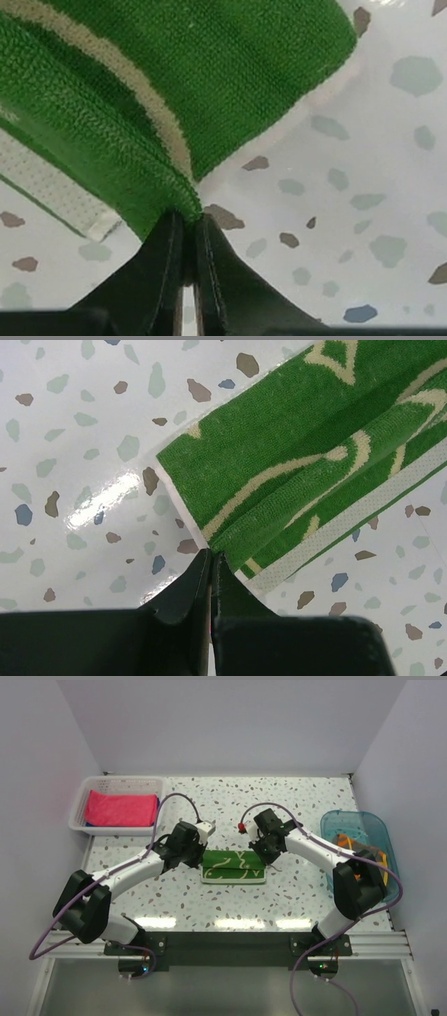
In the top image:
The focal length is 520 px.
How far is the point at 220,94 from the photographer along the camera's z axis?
0.174m

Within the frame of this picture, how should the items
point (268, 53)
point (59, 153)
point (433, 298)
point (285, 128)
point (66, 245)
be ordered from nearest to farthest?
point (59, 153)
point (268, 53)
point (285, 128)
point (66, 245)
point (433, 298)

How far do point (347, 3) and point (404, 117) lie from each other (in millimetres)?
50

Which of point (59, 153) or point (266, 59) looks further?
point (266, 59)

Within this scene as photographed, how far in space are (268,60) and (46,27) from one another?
0.071 metres

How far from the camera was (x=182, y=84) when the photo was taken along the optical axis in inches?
6.72

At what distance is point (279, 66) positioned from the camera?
17.2cm

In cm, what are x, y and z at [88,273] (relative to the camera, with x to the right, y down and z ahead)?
(-6.0, 4.7, 22.8)

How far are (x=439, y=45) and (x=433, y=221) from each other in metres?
0.079

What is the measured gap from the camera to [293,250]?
0.229 meters

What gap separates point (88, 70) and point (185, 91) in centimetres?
3.2

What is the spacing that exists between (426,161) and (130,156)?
128 millimetres

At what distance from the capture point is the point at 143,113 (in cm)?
17.4

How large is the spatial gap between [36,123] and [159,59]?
0.159 ft

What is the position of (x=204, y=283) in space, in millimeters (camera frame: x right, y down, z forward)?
(-4, 21, 95)

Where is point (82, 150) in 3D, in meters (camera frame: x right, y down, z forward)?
(-0.038, -0.005, 0.137)

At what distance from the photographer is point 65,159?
14.3 cm

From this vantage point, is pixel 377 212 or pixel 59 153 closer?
pixel 59 153

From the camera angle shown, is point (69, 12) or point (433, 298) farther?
point (433, 298)

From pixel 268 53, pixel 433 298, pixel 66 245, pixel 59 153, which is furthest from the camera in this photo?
pixel 433 298

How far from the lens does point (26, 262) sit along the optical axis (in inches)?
8.77

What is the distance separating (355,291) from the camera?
245 mm

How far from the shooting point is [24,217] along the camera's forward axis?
0.210 meters
